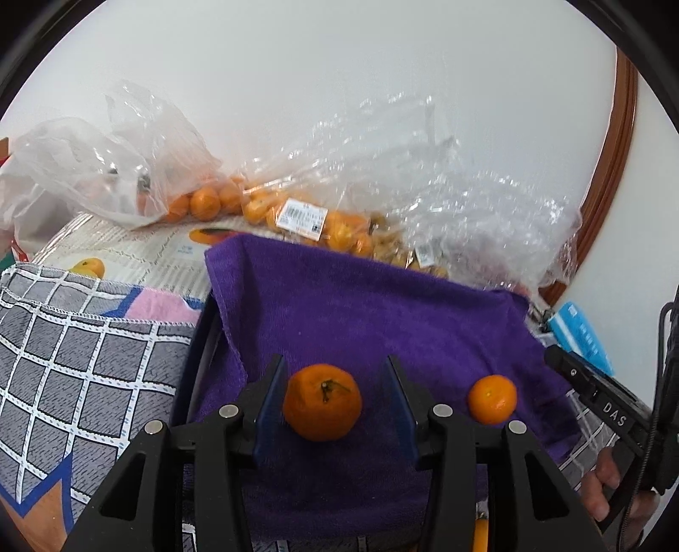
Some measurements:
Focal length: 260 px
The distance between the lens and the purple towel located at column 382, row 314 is 239 mm.
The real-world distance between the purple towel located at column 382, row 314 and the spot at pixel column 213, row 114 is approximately 350 mm.
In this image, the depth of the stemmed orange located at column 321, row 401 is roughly 117 mm.
